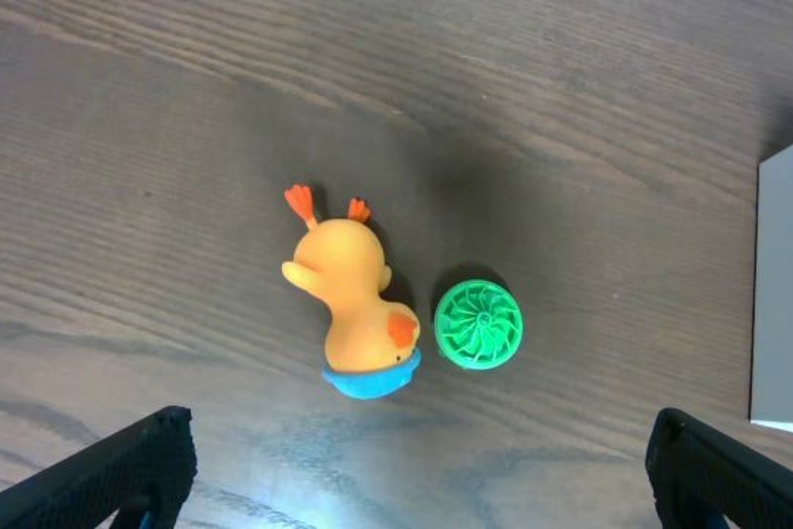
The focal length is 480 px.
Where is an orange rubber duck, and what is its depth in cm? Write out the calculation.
Position in the image: (338, 269)
Endpoints: (306, 187), (389, 392)
Size in pixels = sqrt((389 - 306)^2 + (392 - 187)^2) = 221 px
Actual size: about 12.5 cm
Distance from the camera = focal length * actual size / size in pixels = 480 * 12.5 / 221 = 27.1 cm
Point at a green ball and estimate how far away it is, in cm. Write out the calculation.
Position in the image: (478, 316)
Endpoints: (478, 279), (478, 369)
Size in pixels = 369 - 279 = 90 px
Actual size: about 5.2 cm
Distance from the camera = focal length * actual size / size in pixels = 480 * 5.2 / 90 = 27.7 cm
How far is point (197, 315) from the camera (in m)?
0.287
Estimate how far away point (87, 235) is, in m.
0.293
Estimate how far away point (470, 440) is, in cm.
28.3
